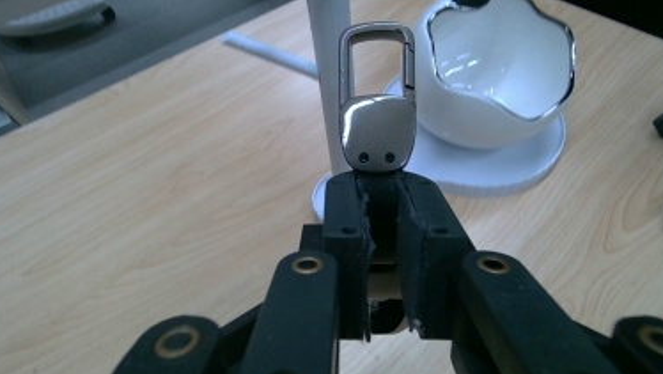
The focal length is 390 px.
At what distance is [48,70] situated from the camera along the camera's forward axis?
4.650ft

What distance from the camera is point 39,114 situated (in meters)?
1.27

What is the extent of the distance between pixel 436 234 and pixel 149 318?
25.9 centimetres

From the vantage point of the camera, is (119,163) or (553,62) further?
(119,163)

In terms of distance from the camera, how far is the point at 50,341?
0.876 ft

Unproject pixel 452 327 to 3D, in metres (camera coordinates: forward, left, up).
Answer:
(0.080, -0.025, -0.029)

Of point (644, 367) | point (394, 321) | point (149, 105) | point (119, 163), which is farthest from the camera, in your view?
point (149, 105)

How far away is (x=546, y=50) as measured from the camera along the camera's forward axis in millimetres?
309

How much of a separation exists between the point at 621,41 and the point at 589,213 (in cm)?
25.6

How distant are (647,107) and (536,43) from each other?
148 millimetres

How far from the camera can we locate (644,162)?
324 mm

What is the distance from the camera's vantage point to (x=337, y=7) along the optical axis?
6.77 inches

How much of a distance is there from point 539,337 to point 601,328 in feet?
0.83

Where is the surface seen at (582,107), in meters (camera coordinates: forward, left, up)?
(0.367, -0.245, 0.078)

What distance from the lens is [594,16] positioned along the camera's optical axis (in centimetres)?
45.7

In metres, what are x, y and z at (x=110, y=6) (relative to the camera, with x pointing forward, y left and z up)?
(1.570, 0.908, 0.745)

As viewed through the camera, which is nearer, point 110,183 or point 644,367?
point 644,367

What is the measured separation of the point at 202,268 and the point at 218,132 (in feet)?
0.47

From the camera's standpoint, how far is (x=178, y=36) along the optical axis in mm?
1499

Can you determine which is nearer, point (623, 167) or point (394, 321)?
point (394, 321)

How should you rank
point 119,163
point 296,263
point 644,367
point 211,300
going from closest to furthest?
1. point 644,367
2. point 296,263
3. point 211,300
4. point 119,163

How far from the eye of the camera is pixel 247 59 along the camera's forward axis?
1.459ft

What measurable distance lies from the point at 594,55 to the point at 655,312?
0.29 m
